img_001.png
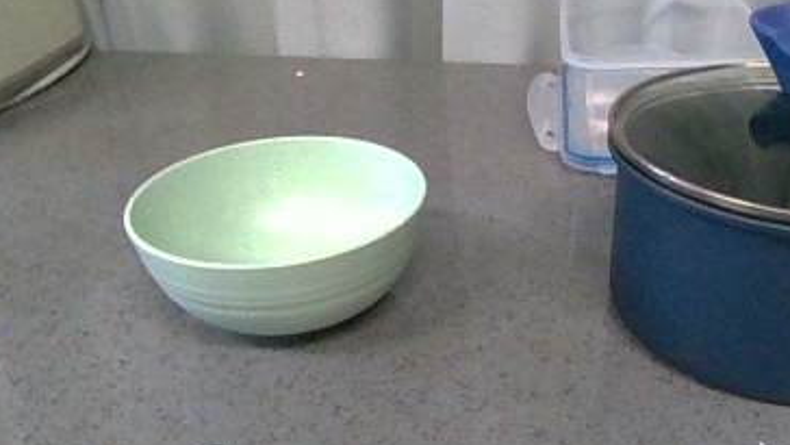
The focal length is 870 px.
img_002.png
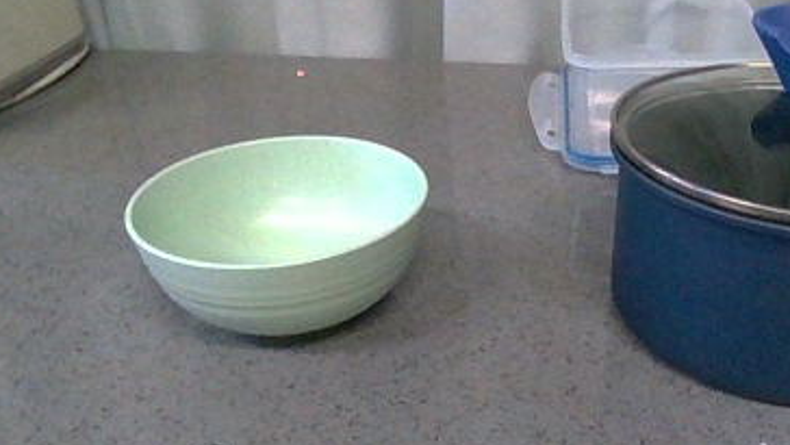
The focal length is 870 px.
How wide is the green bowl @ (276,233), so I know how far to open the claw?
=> Around 11.6 cm across.
